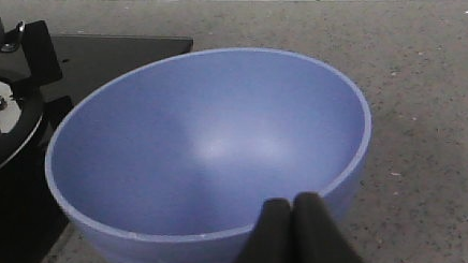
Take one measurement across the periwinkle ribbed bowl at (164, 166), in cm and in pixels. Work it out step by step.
Physical size ≈ 14.0 cm
Opposite edges: (80, 228), (352, 81)
Apparent size = sqrt((352 - 80)^2 + (228 - 81)^2) = 309 px
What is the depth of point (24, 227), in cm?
29.3
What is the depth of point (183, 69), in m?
0.309
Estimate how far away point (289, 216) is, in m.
0.101
